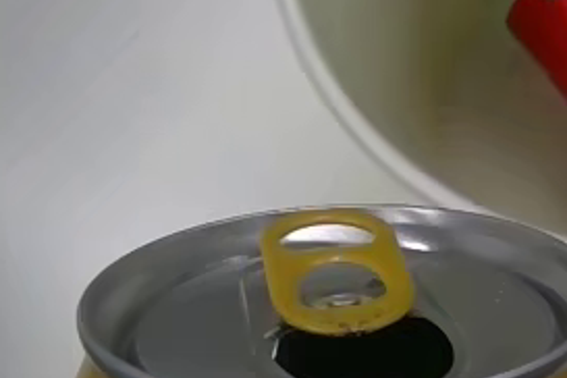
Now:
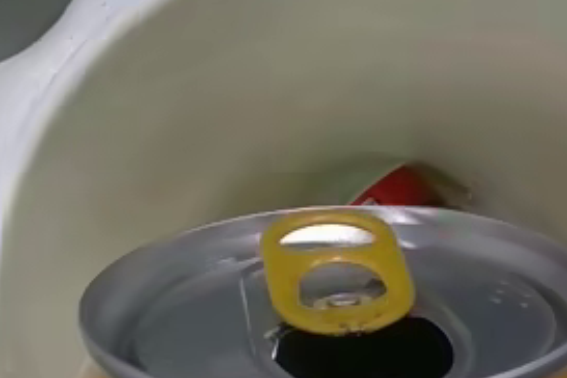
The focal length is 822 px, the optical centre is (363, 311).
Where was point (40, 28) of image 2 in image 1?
out of view
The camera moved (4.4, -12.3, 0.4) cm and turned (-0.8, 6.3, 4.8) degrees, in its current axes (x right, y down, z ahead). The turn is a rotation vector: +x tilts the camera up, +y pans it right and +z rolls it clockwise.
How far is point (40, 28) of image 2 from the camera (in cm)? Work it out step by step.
In image 1: out of view, so can't triangulate
Depth ≈ 45.8 cm
